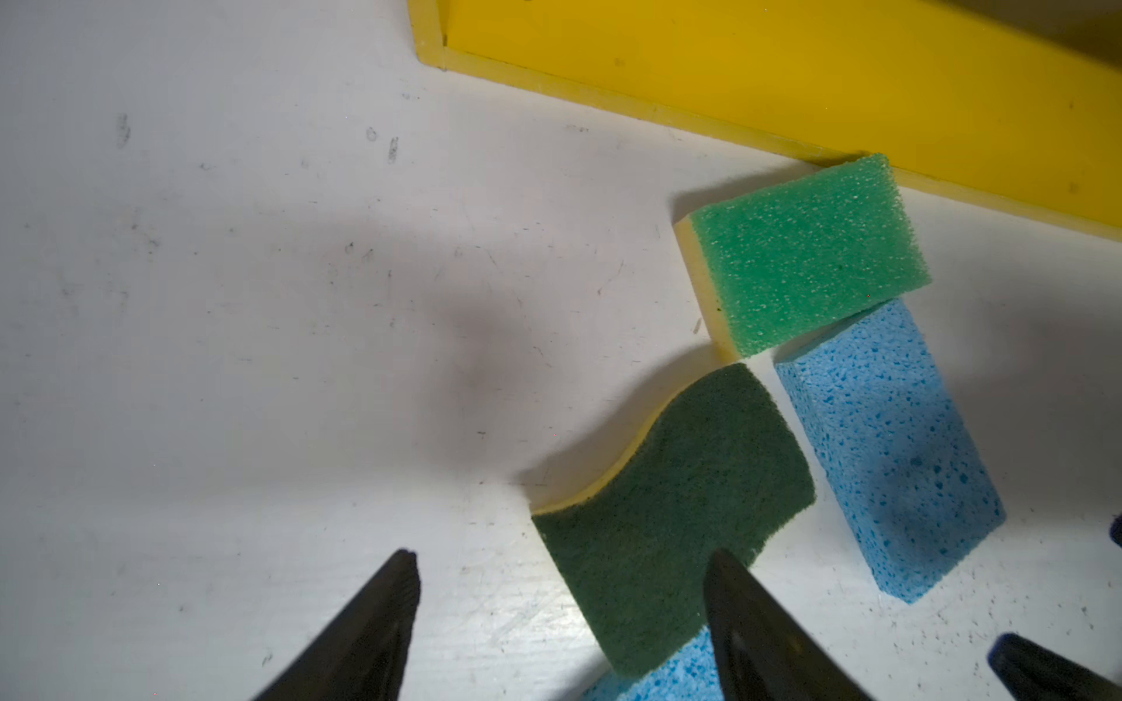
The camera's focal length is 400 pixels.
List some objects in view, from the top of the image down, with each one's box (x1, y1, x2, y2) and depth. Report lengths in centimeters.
- yellow box: [409, 0, 1122, 240]; 22.8 cm
- light green sponge: [675, 155, 930, 362]; 18.0 cm
- blue sponge: [777, 300, 1005, 603]; 19.0 cm
- dark green sponge: [534, 363, 815, 677]; 16.2 cm

